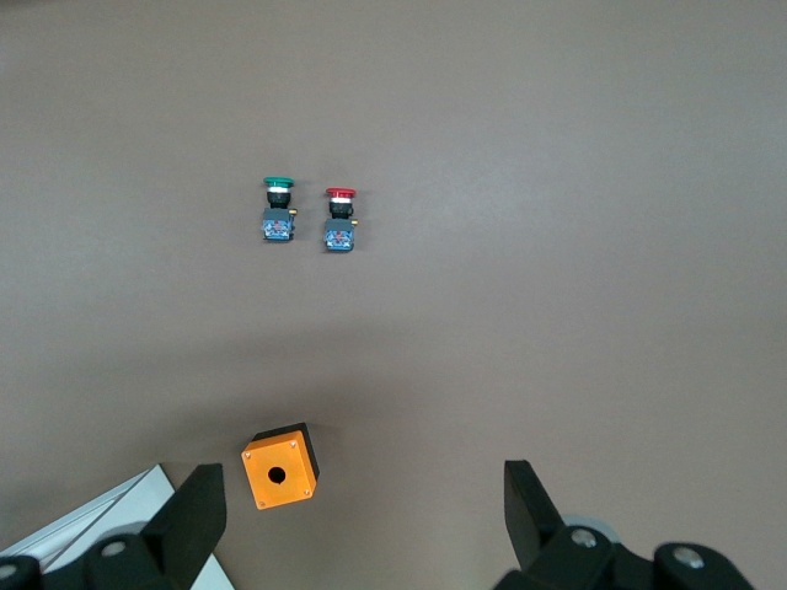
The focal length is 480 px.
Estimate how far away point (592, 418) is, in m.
0.654
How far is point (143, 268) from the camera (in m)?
0.631
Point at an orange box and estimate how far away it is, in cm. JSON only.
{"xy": [279, 461], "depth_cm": 59.3}
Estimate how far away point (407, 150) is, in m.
0.617
